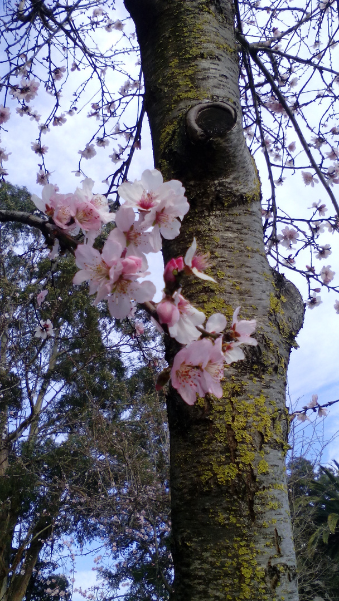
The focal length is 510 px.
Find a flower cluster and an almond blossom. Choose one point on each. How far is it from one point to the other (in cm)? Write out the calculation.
Flower cluster: pixel (130, 265), depth ≈ 28.9 cm
Almond blossom: pixel (112, 277), depth ≈ 28.4 cm
Offset in the image plane ≈ 1.2 cm
Depth offset = 28.9 − 28.4 = 0.5 cm
Straight-line distance = √(offset in the image plane² + depth offset²) = √(1.2² + 0.5²) = 1.3 cm
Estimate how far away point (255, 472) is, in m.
0.365
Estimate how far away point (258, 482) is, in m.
0.363
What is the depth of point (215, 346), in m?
0.297
